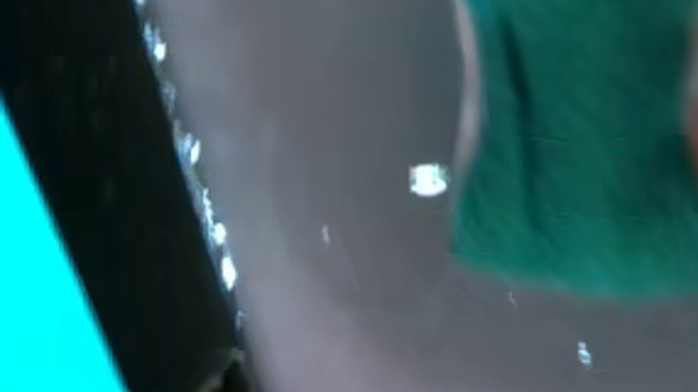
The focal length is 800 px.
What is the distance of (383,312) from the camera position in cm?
21.9

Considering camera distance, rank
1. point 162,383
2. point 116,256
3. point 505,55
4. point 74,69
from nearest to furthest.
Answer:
point 505,55 < point 74,69 < point 116,256 < point 162,383

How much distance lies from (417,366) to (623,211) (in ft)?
0.342

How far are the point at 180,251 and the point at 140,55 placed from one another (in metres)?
0.053

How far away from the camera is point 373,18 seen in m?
0.168

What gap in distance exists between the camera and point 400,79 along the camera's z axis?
0.174 meters

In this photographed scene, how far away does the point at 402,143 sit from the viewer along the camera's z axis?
0.184 metres

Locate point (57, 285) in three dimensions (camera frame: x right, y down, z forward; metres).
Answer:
(-0.087, 0.026, 0.265)

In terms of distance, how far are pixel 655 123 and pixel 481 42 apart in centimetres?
3.2

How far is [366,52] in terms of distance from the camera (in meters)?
0.174

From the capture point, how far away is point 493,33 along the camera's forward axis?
12.8 centimetres

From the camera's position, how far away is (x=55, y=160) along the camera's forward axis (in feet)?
0.586

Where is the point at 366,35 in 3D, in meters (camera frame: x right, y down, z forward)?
(0.004, -0.035, 0.171)

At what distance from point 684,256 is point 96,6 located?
133mm

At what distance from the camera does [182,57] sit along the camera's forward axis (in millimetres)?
195

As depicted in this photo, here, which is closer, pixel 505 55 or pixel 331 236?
pixel 505 55

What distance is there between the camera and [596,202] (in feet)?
0.450

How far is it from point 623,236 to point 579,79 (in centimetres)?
3.2

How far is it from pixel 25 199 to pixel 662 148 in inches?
7.33

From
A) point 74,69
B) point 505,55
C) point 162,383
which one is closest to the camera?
point 505,55

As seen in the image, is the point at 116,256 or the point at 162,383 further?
the point at 162,383

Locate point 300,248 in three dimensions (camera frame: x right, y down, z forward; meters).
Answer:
(-0.012, 0.013, 0.218)
